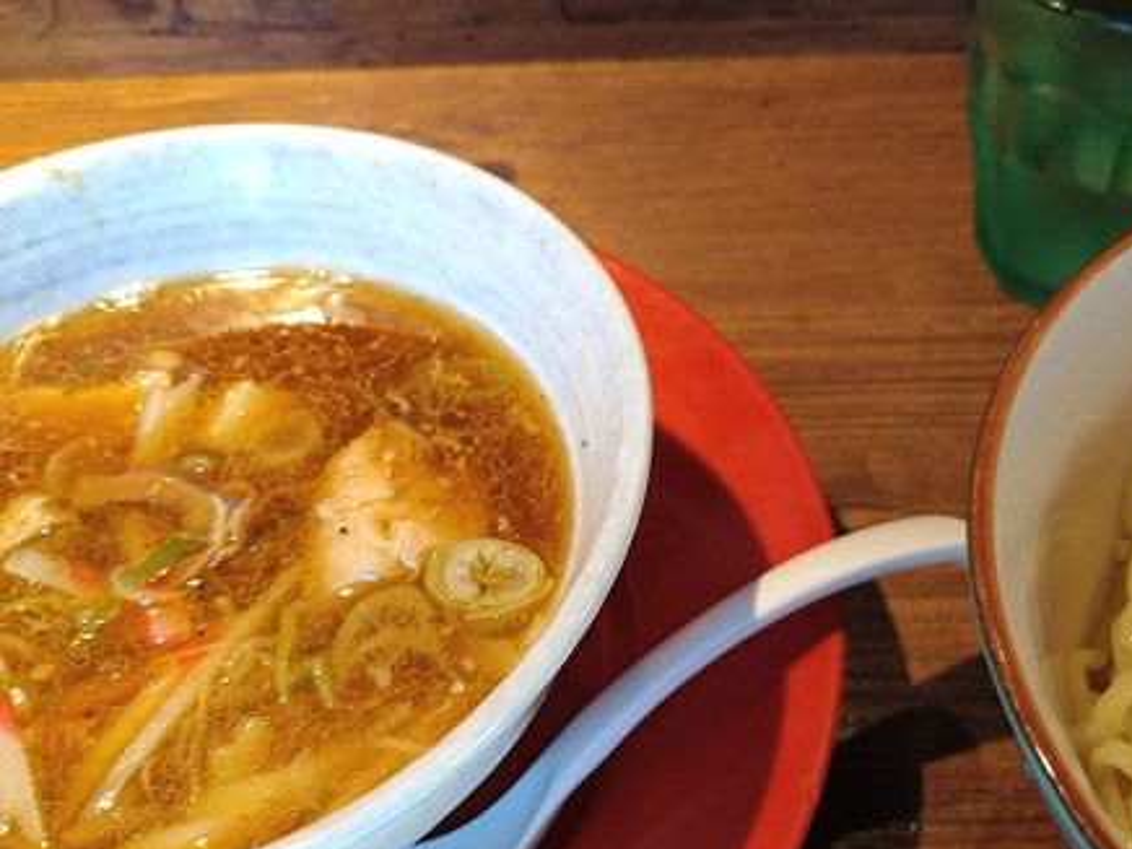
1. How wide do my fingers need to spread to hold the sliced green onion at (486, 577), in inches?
The physical width of the sliced green onion at (486, 577) comes out to 0.5 inches.
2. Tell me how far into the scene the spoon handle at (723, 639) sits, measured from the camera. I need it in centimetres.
From the lens, the spoon handle at (723, 639) is about 30.0 centimetres away.
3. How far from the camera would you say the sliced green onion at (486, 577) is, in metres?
Measured from the camera, the sliced green onion at (486, 577) is 0.311 metres away.
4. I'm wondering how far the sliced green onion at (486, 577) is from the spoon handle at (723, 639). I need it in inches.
The spoon handle at (723, 639) and the sliced green onion at (486, 577) are 1.7 inches apart.
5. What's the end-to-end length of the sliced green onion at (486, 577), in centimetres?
In real life, the sliced green onion at (486, 577) is about 2.1 centimetres long.
